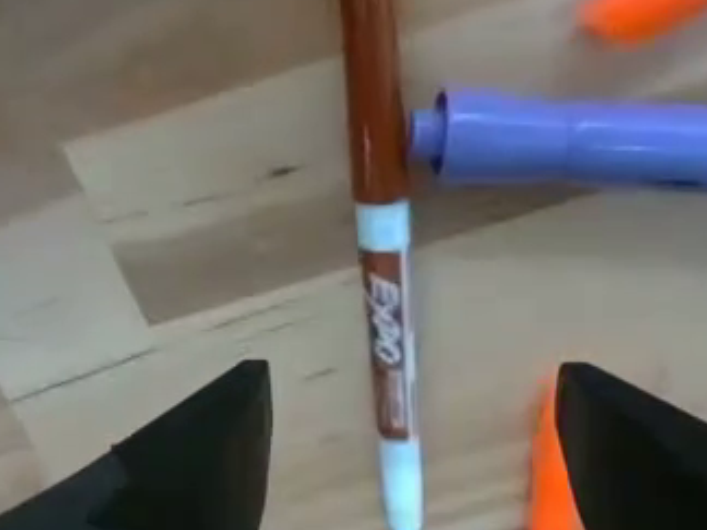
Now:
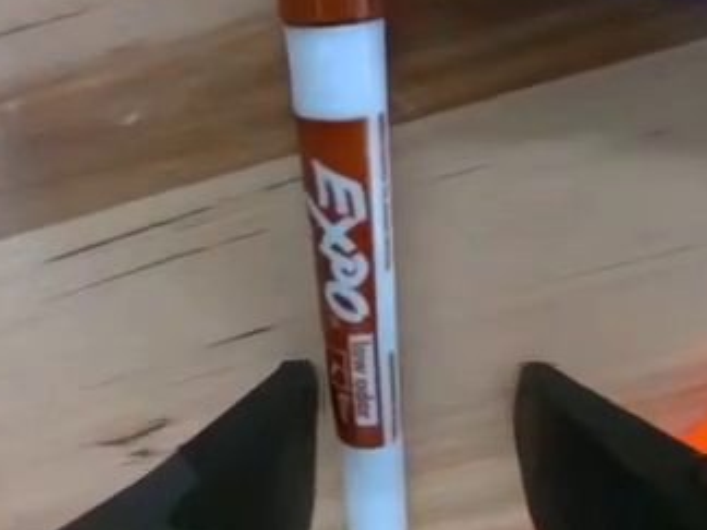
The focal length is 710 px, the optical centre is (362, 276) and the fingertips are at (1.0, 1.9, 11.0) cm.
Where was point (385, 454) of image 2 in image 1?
[409, 447]
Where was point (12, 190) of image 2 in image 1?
[187, 290]
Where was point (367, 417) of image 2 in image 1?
[399, 422]
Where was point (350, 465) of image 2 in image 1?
[385, 455]
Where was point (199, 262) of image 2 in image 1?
[296, 330]
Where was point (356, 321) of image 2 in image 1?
[393, 363]
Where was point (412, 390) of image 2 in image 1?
[428, 405]
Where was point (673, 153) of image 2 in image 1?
[574, 259]
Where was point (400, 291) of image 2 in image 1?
[418, 344]
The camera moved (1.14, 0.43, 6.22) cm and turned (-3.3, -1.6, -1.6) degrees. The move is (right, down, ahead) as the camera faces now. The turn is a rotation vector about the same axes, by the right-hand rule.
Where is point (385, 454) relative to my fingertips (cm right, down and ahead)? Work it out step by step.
In image 1: (409, 447)
Lens distortion: small
With the camera's turn undone = (409, 447) rotated by (3.3, 1.6, 1.6) degrees = (424, 406)
Disparity in y = 406 - 454 = -48 px
Pixels from centre = 406 - 276 = 130 px
Depth = (focal length * move down - pixels from centre * move ahead) / disparity = (710 * 0.43 - 130 * 6.22) / (-48) = (305.3 - 808.6) / (-48) = -503.3 / (-48) = 10.5 cm
Right of the camera = (x - centre x) * depth / focal length = (385 - 362) * 10.5 / 710 = 0.3 cm
Down from the camera = (y - centre y) * depth / focal length = (454 - 276) * 10.5 / 710 = 2.6 cm
Offset = (right, down, depth) - fingertips = (0.3, 2.6, 10.5) - (1.0, 1.9, 11.0) = (-0.7, 0.7, -0.5) cm
Between the fingers? yes
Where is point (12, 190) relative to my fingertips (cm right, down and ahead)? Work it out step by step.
In image 1: (187, 290)
Lens distortion: small
With the camera's turn undone = (187, 290) rotated by (3.3, 1.6, 1.6) degrees = (208, 245)
Disparity in x = 208 - 12 = 196 px
Pixels from centre = 208 - 362 = -154 px
Depth = (focal length * move right - pixels from centre * move ahead) / disparity = (710 * 1.14 - (-154) * 6.22) / 196 = (809.4 - (-957.88)) / 196 = 1767.28 / 196 = 9.0 cm
Right of the camera = (x - centre x) * depth / focal length = (12 - 362) * 9.0 / 710 = -4.4 cm
Down from the camera = (y - centre y) * depth / focal length = (190 - 276) * 9.0 / 710 = -1.1 cm
Offset = (right, down, depth) - fingertips = (-4.4, -1.1, 9.0) - (1.0, 1.9, 11.0) = (-5.4, -3.0, -2.0) cm
Between the fingers? no
